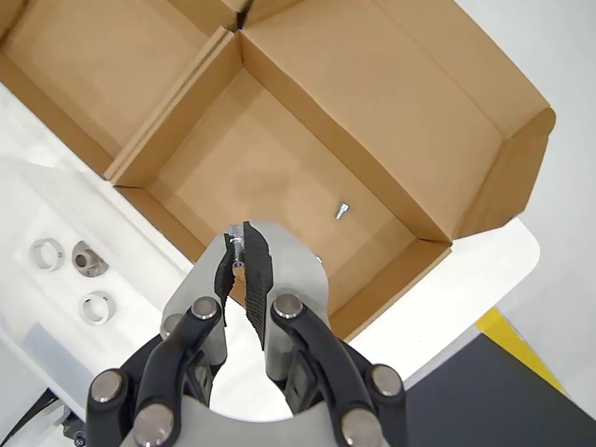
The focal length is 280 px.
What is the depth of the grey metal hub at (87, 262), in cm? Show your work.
Actual size: about 5.0 cm
Opposite edges: (73, 249), (100, 275)
Size in the image = sqrt((100 - 73)^2 + (275 - 249)^2) = 37 px
Depth = focal length * actual size / size in the image = 280 * 5.0 / 37 = 37.8 cm
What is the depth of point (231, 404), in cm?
40.9
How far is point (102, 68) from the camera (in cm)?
35.5
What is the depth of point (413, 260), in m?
0.31
